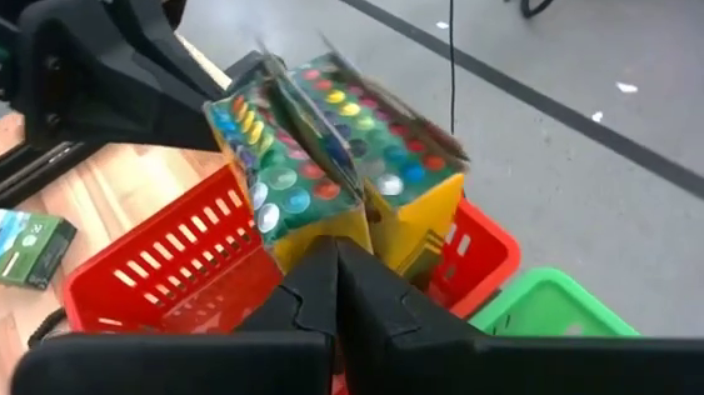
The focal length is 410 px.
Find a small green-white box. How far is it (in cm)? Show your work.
Pixel: (14, 245)
Edges: (4, 284), (19, 210)
Size in the image = √((19 - 4)² + (284 - 210)²) = 76 px
Physical size ≈ 8.0 cm
Depth = focal length × physical size / size in the image = 410 × 8.0 / 76 = 43.2 cm
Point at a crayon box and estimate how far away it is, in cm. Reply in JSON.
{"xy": [329, 156], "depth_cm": 11.6}
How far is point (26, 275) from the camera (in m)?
0.384
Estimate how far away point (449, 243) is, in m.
0.169
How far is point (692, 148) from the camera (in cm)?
122.6
